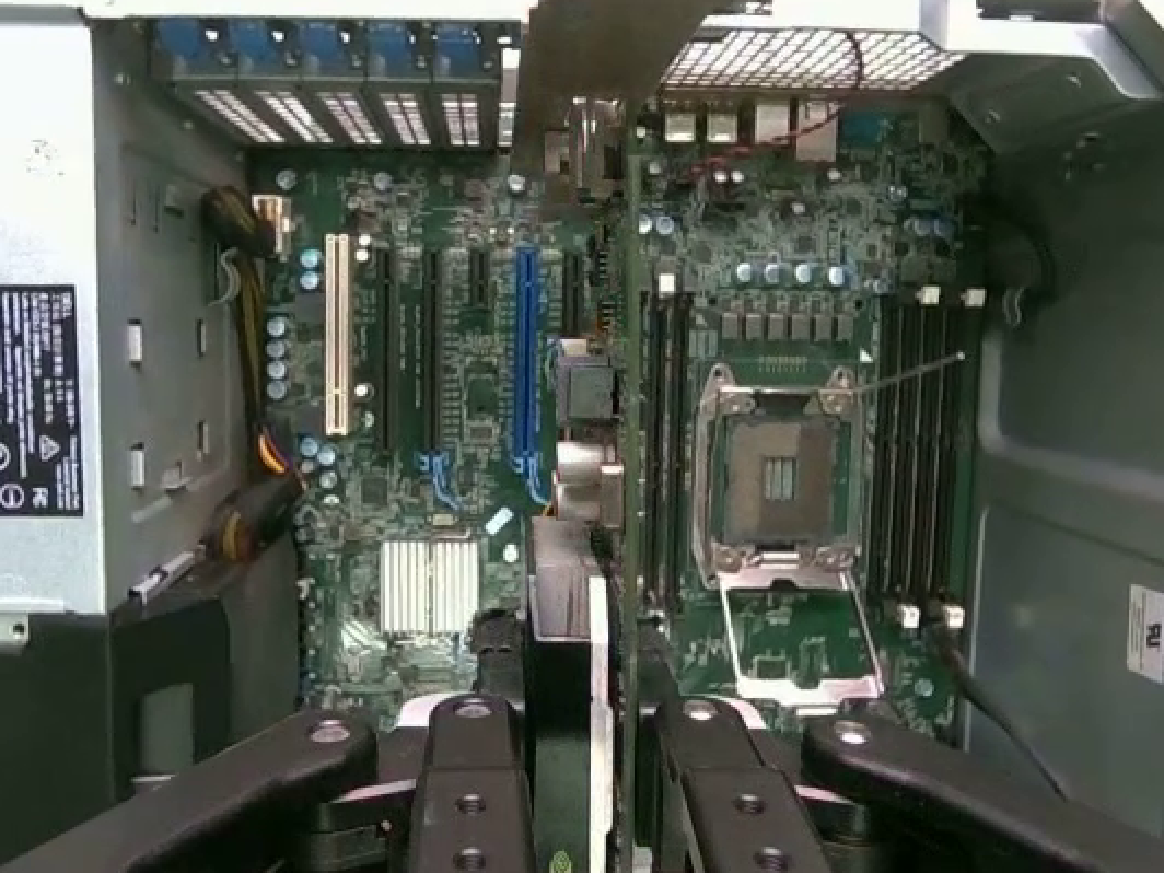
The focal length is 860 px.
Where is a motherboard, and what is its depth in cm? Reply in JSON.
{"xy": [456, 316], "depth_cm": 38.4}
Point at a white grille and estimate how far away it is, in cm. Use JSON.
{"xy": [747, 60], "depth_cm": 31.0}
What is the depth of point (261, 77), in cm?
26.9
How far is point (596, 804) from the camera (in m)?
0.114
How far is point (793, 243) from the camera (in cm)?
38.5
